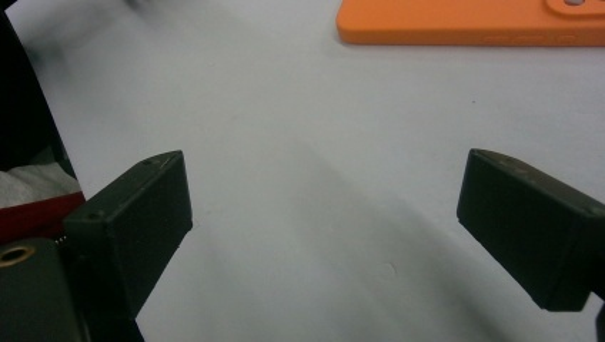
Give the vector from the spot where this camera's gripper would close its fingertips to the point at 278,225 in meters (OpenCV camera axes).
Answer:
(-0.020, 0.020, 0.035)

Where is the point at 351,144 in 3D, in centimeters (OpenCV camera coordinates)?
(2.5, -1.3, 15.7)

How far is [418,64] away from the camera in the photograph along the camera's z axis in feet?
0.552

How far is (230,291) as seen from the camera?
138 mm

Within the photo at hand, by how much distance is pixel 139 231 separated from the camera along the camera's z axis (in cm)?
6.8

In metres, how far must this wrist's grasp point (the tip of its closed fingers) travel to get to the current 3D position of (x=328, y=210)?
0.033

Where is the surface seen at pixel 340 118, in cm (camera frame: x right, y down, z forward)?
(2.0, -2.8, 16.6)

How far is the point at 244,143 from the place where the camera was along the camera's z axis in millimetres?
178

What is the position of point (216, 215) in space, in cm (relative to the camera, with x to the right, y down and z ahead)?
(-4.4, 2.3, 16.0)

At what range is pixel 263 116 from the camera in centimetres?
18.4

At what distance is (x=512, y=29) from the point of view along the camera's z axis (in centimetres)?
14.9

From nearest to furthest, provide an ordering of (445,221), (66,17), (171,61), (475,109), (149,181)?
(149,181)
(445,221)
(475,109)
(171,61)
(66,17)

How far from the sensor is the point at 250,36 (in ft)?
0.743

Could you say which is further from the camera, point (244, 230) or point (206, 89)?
point (206, 89)

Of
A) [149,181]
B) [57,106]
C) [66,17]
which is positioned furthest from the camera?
[66,17]

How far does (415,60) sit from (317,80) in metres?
0.056

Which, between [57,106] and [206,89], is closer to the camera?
[206,89]

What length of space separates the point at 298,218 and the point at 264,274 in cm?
2.9

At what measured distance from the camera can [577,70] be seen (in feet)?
0.458

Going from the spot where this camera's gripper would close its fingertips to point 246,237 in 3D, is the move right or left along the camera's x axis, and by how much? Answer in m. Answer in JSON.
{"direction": "left", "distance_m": 0.036}

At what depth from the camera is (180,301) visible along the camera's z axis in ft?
0.468

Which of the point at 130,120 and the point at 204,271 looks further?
the point at 130,120

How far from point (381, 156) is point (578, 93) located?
0.288 ft

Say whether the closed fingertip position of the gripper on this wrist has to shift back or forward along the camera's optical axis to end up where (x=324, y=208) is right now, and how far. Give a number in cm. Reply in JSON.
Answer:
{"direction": "forward", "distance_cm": 3.2}

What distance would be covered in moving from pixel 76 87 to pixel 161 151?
0.145 meters

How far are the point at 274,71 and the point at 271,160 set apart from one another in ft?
0.221

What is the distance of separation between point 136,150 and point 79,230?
0.160 meters
